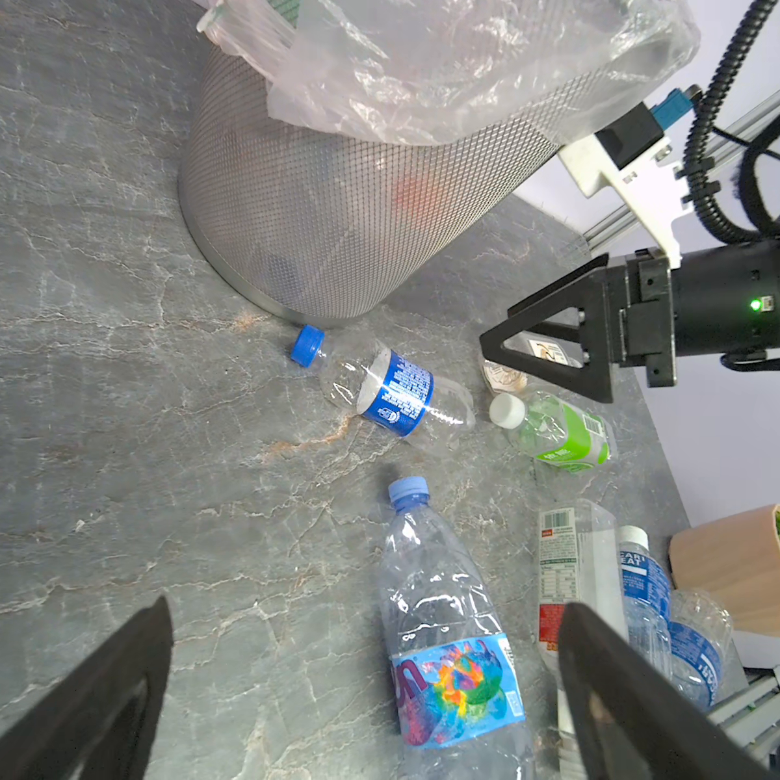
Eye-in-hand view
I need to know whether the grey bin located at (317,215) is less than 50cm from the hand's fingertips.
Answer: Yes
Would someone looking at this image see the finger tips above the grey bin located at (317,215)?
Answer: No
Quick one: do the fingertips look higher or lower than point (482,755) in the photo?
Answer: Higher
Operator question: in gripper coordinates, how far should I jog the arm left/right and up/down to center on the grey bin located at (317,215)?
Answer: Left by 1.9cm / up by 5.2cm
